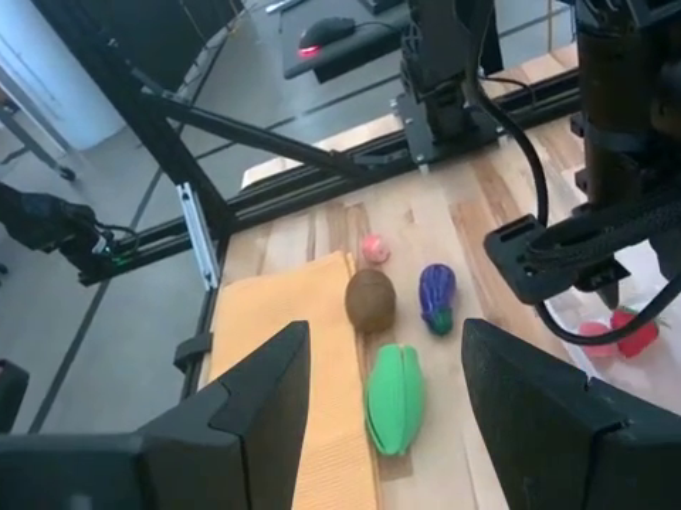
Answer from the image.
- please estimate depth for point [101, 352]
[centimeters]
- Approx. 206.5 cm.
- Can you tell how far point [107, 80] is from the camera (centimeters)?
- Approx. 53.6 cm.
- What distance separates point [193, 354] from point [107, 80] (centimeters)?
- Approx. 33.6 cm.
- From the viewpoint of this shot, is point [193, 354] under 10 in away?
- No.
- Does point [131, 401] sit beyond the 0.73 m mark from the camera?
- Yes.
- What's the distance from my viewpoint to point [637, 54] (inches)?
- Approx. 7.3 in.
